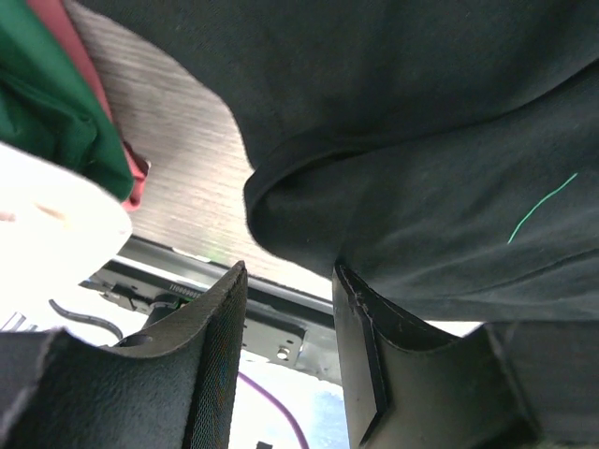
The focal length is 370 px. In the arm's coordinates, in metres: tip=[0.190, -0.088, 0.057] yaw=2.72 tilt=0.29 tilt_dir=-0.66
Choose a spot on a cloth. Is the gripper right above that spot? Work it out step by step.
Cloth: pixel (408, 126)
Going straight down, the gripper lands at: (294, 264)
Error right in the image ≈ 0.033 m
Error up in the image ≈ 0.055 m
Image right, in the arm's axes = (cos(yaw), sin(yaw)) = (cos(2.72), sin(2.72)) = (-0.912, 0.409)
Image up, in the arm's axes = (-sin(yaw), cos(yaw)) = (-0.409, -0.912)
Move = error right × image right + error up × image up = 0.033 × (-0.912, 0.409) + 0.055 × (-0.409, -0.912) = (-0.053, -0.037) m
Target = tip + move = (0.190, -0.088) + (-0.053, -0.037) = (0.137, -0.125) m
Distance to move = √((-0.053)² + (-0.037)²) = 0.065 m
Lined up (within 0.02 m)? 0.065 ≥ 0.02, so no
